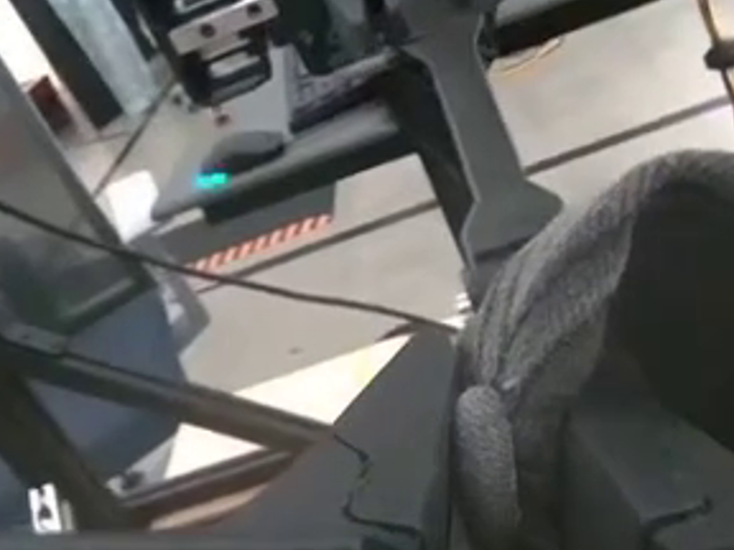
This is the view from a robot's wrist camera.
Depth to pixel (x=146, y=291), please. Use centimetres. Looks like 183.8 cm.
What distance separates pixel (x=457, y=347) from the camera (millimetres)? About 99 mm.
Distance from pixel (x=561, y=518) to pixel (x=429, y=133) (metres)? Looks like 0.933 m.
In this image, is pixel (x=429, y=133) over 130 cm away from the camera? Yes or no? No
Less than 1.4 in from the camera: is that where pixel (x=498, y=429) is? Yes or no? No
